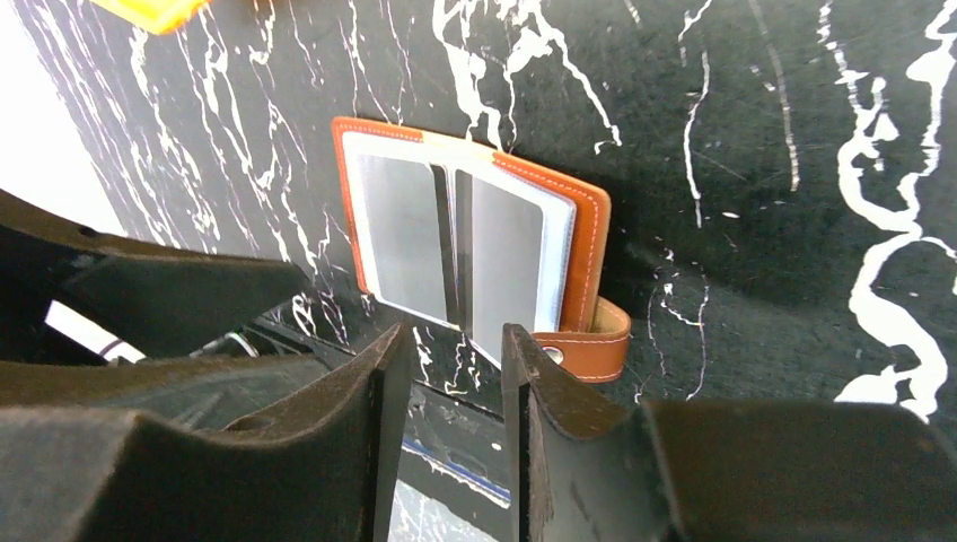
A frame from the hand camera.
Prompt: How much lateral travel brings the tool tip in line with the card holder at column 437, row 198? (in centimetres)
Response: 1.0 centimetres left

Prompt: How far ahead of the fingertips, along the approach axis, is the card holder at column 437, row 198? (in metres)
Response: 0.087 metres

